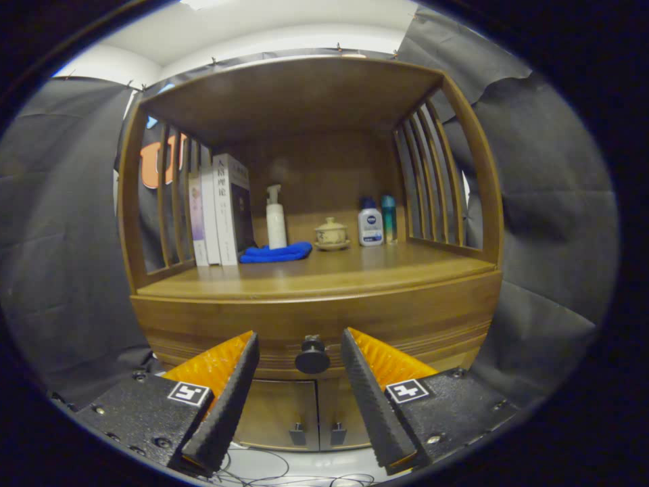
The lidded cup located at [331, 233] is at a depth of 0.502 meters.
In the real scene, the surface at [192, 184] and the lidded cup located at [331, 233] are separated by 0.341 meters, point to point.
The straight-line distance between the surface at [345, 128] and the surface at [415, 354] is 0.608 meters.
